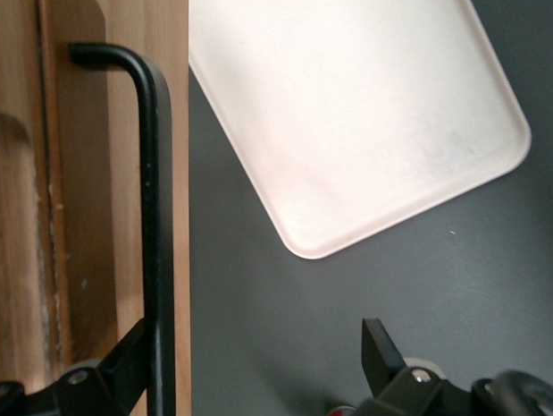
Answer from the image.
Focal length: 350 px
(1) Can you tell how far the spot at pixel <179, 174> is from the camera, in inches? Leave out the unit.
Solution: 7.3
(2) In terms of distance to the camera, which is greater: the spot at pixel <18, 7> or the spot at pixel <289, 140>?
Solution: spot at pixel <289, 140>
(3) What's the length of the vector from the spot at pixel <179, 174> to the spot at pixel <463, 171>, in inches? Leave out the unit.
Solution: 12.0
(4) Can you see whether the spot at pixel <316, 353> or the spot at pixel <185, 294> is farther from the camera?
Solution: spot at pixel <316, 353>
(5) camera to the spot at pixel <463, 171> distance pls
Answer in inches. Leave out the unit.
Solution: 14.2
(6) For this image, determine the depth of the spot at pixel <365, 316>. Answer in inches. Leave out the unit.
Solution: 15.9
